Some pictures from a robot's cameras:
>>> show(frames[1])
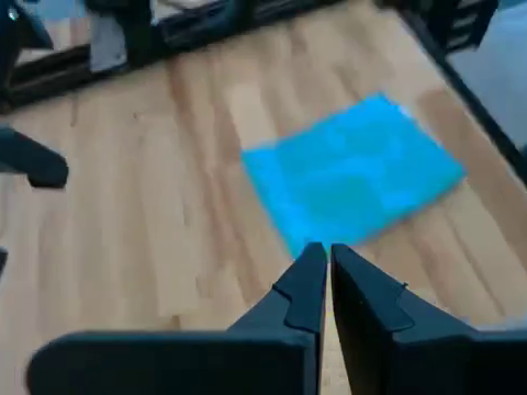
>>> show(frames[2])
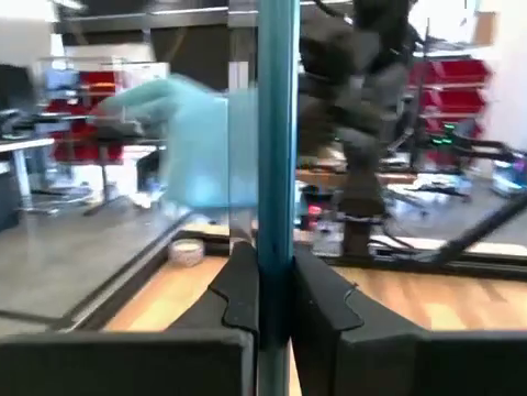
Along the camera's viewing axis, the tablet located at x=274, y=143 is 8.3 centimetres out.
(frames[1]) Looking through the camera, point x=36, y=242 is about 44.8 centimetres away.
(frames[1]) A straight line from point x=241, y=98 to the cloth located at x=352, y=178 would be 20.2 centimetres long.
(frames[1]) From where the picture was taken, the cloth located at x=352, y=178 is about 39.0 centimetres away.
